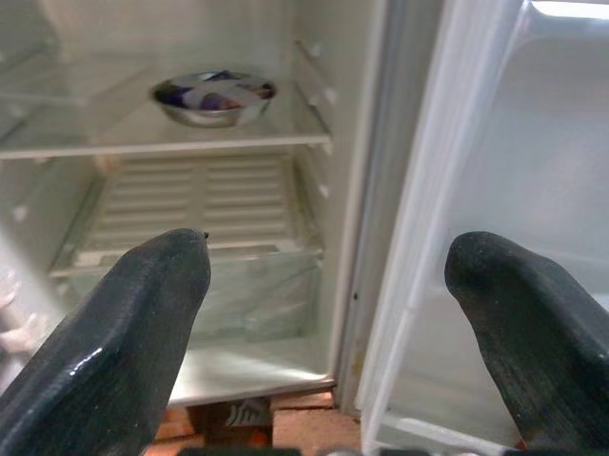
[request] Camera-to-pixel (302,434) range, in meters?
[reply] 0.629 metres
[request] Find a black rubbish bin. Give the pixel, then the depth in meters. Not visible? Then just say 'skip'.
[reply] skip
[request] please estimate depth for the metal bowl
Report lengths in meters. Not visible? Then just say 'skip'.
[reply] 0.473 metres
